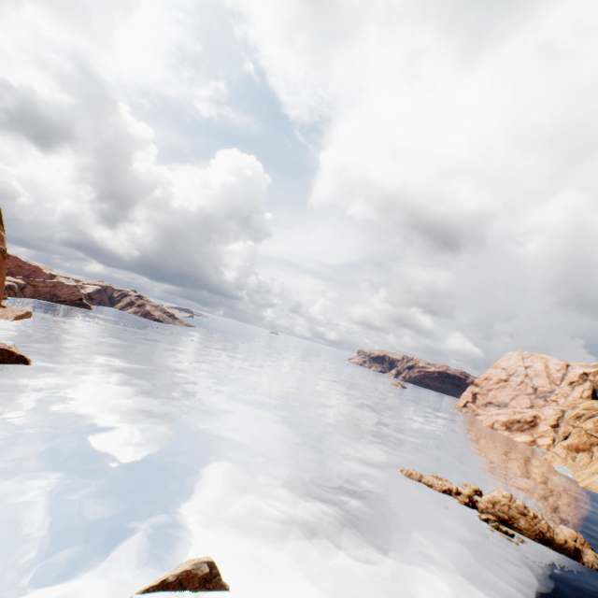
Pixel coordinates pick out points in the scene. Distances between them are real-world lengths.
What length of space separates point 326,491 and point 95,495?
17084mm

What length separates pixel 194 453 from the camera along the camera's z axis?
84.8 ft

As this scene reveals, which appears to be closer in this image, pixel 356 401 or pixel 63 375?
pixel 63 375

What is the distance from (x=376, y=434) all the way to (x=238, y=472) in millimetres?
28899

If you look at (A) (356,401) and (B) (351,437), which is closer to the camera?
(B) (351,437)

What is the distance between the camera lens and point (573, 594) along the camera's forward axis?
20672 mm

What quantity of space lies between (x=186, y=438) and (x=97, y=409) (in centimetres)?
938

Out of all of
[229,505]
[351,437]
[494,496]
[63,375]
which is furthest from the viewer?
[351,437]

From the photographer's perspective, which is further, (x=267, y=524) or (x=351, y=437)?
(x=351, y=437)

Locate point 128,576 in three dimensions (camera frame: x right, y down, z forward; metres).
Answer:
(-7.63, 12.39, 13.38)

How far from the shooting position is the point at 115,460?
858 inches

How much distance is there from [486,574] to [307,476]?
14041mm

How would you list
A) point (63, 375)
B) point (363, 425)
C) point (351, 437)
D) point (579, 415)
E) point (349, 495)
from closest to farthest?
1. point (349, 495)
2. point (63, 375)
3. point (351, 437)
4. point (363, 425)
5. point (579, 415)

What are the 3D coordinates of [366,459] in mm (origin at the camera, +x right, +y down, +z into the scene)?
(8064, 19076, 35594)

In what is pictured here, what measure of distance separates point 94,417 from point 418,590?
28.2 metres

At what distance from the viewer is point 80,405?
2898 cm

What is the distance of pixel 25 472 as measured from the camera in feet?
59.4

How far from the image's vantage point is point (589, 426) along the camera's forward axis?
60.4 m

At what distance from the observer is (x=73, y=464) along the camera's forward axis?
20.0 m

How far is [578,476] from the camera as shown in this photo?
53656 mm

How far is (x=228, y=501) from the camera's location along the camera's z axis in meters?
20.6

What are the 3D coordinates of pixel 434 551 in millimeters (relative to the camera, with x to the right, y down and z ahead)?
(9676, 17989, 21281)

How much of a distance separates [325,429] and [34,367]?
37.7 meters
